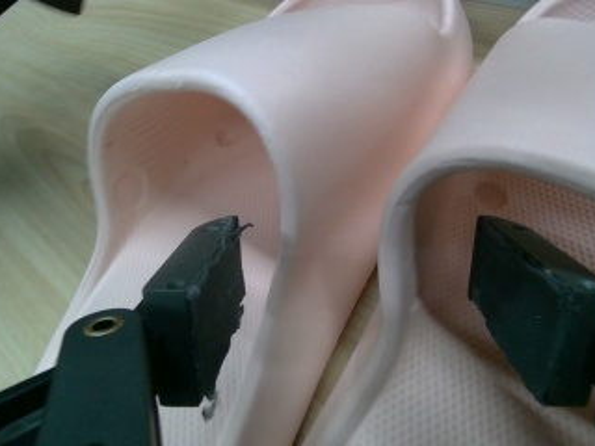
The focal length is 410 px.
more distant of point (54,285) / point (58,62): point (58,62)
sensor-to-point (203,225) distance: 94 millimetres
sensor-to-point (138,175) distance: 157 millimetres
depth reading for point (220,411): 129 millimetres
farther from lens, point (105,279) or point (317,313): point (105,279)
